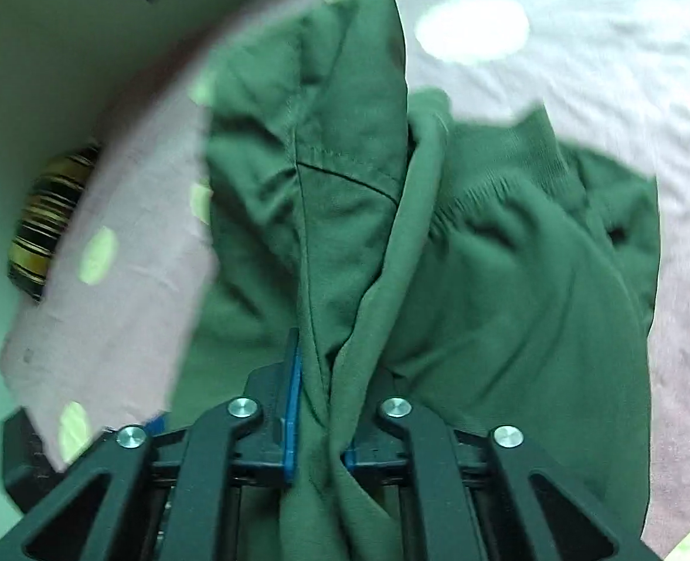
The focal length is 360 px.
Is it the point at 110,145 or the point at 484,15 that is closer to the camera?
the point at 484,15

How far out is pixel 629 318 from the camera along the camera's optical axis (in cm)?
13.1

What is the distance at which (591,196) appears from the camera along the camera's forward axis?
6.68 inches

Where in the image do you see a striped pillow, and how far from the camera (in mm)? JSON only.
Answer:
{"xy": [46, 215], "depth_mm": 624}

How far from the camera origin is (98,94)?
2.989ft

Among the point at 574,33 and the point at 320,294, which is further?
the point at 574,33

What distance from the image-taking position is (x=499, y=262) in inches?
6.56

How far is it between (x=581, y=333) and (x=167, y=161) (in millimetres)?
554

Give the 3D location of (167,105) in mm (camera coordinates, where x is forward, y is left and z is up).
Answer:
(571, 335, 326)

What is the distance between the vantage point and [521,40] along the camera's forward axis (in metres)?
0.25

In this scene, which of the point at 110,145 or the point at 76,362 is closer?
the point at 76,362

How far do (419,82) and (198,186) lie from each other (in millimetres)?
290

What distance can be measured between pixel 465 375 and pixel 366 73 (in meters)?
0.14

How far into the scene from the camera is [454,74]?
0.28 m

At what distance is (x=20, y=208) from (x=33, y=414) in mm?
704

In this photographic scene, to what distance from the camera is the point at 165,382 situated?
1.122 feet

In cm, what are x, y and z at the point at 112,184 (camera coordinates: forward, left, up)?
(58.6, 45.3, 17.9)

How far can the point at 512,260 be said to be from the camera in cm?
16.5
